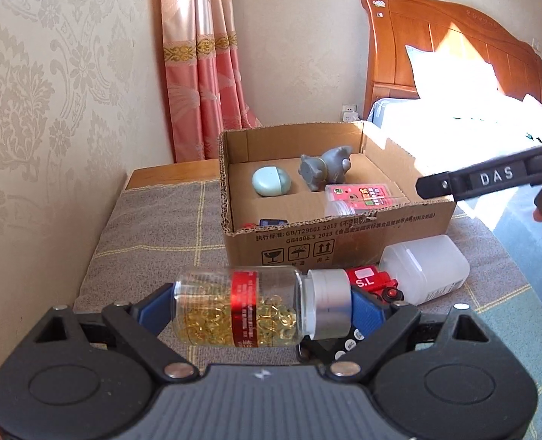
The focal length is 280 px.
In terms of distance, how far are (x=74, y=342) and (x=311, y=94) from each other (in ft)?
5.035

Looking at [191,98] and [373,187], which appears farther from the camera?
[191,98]

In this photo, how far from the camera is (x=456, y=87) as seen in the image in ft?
3.665

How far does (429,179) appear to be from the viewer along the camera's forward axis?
0.192 m

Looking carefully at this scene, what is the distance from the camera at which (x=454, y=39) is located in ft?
3.608

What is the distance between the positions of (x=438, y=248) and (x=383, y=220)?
0.076 meters

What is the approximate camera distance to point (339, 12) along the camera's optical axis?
1124 millimetres

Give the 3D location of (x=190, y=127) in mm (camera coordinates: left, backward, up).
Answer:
(256, -843, 296)

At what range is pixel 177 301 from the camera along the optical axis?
4.89 inches

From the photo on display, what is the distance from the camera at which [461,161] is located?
2.465ft

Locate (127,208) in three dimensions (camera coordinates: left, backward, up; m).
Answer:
(0.216, -0.386, 0.018)

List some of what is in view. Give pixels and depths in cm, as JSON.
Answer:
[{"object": "white plastic bottle", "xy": [425, 269], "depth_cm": 23.9}, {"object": "red gadget", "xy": [373, 284], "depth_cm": 24.7}, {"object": "cloth-covered desk", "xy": [144, 238], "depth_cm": 32.8}, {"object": "cardboard box", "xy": [341, 238], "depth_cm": 25.8}, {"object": "capsule bottle", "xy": [243, 306], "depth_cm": 12.4}]

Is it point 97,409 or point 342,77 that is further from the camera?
point 342,77

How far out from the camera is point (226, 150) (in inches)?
16.80

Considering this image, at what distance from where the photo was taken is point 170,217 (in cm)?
35.9

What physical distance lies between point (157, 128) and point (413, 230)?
2.306 ft

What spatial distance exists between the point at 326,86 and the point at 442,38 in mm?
766

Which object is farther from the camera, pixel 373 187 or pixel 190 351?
pixel 373 187
